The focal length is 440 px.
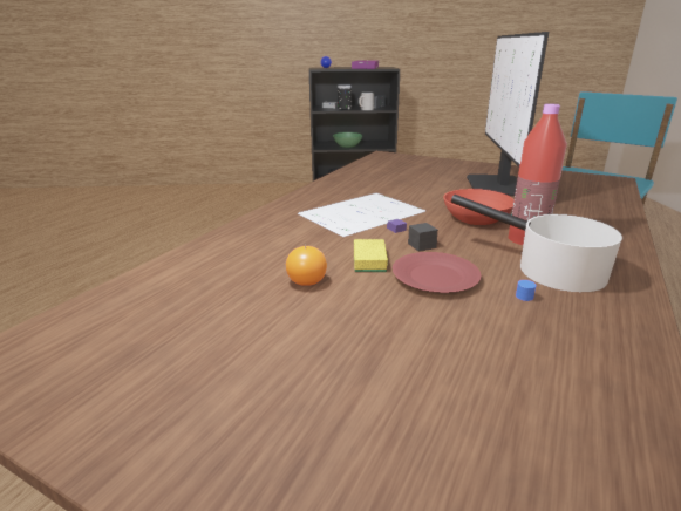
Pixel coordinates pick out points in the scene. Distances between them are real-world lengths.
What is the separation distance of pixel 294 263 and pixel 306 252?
3.0 cm

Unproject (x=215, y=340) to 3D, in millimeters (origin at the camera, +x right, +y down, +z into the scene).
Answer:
(-201, 136, 712)

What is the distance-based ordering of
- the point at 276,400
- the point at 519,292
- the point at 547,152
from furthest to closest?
the point at 547,152
the point at 519,292
the point at 276,400

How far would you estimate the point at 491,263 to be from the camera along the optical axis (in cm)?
95.5

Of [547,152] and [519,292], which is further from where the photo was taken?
[547,152]

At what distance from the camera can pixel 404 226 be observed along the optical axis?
1116 mm

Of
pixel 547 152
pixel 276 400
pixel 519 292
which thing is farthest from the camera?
pixel 547 152

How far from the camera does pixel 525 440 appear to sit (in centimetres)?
53.0

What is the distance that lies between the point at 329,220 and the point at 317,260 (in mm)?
367

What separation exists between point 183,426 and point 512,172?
4.742 feet

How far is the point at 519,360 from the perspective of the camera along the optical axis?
2.172 feet

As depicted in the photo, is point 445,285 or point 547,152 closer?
point 445,285

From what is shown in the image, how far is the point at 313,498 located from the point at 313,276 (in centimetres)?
42.9

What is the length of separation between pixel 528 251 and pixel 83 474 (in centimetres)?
80.9

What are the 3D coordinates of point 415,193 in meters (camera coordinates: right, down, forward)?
(0.237, -0.195, 1.397)

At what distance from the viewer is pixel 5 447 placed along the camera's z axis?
0.53 meters

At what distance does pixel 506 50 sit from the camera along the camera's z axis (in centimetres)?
138.2

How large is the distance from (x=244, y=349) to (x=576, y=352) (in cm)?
51.1

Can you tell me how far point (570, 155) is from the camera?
2.38m

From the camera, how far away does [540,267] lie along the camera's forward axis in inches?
33.88

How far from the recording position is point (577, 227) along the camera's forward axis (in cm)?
94.4

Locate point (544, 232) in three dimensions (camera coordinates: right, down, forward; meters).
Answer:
(0.445, -0.050, 0.963)

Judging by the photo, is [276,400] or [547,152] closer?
[276,400]
